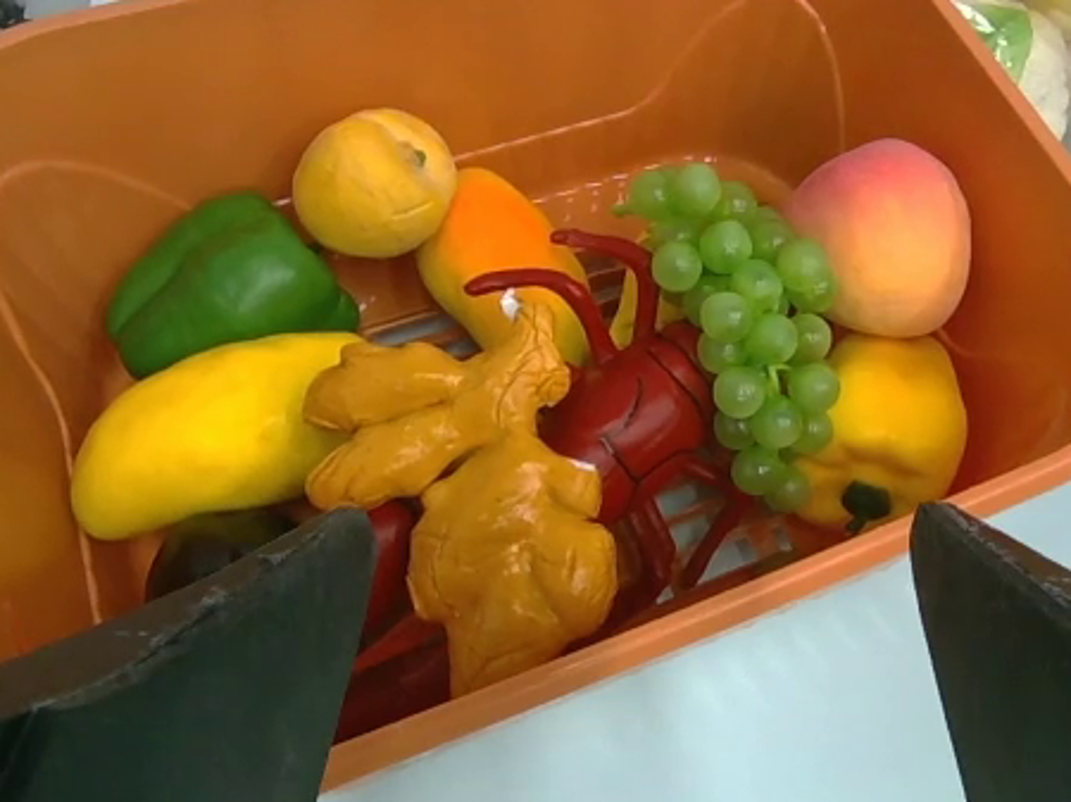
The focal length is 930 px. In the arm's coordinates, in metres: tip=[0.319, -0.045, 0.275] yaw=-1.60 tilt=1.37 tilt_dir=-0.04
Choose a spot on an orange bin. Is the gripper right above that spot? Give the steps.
Orange bin: at (593, 29)
Where the gripper would land: (618, 669)
Offset right in the image ≈ -0.014 m
Offset up in the image ≈ 0.283 m
Image right, in the arm's axes = (cos(yaw), sin(yaw)) = (cos(-1.60), sin(-1.60)) = (-0.029, -1.000)
Image up, in the arm's axes = (-sin(yaw), cos(yaw)) = (1.000, -0.029)
Move = offset right * image right + offset up * image up = -0.014 * (-0.029, -1.000) + 0.283 * (1.000, -0.029) = (0.283, 0.006) m
New position = tip + move = (0.319, -0.045) + (0.283, 0.006) = (0.602, -0.039) m
Length of the move = sqrt(0.283^2 + 0.006^2) = 0.283 m
Lined up (within 0.02 m)? 0.283 >= 0.02, so no
